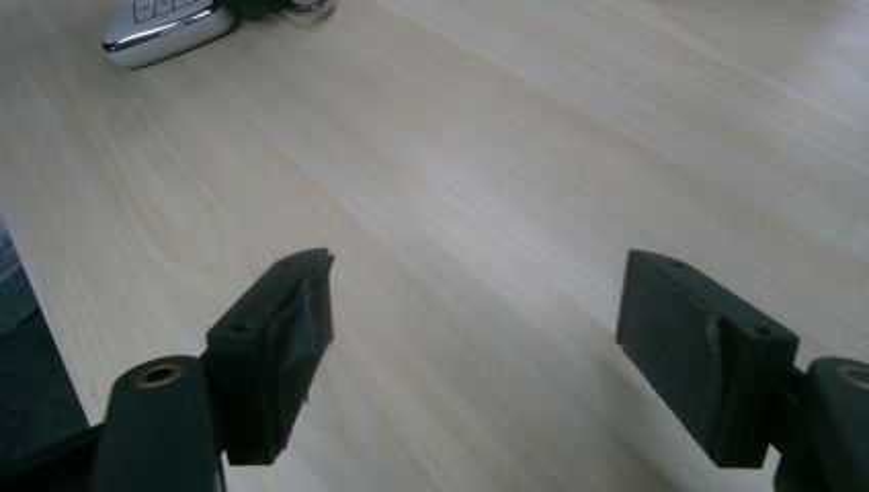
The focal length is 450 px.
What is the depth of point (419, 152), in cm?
16.9
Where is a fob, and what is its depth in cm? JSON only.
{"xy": [158, 27], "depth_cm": 21.8}
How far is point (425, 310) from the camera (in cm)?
14.3
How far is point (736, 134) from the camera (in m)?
0.144
